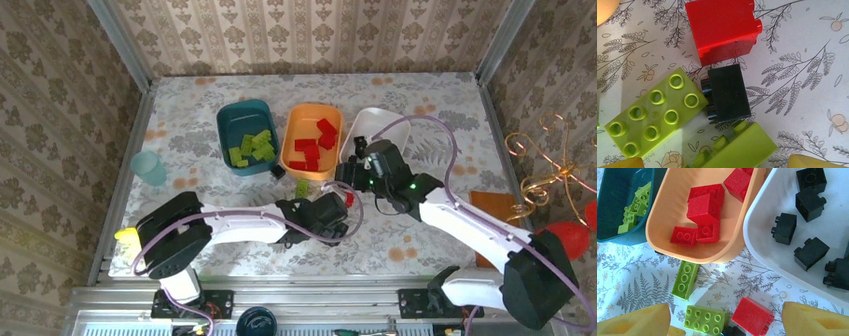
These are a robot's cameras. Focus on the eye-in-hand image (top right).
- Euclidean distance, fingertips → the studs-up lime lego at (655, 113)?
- 49 millimetres
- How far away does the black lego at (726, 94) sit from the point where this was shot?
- 95 millimetres
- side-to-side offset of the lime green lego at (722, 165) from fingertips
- Right by 3 millimetres
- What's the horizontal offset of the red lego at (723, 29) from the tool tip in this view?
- Right by 5 millimetres
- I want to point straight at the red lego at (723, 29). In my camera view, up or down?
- Up
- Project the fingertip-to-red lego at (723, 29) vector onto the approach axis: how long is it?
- 39 millimetres
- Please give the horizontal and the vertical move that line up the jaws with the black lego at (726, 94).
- Right by 6 millimetres / up by 35 millimetres
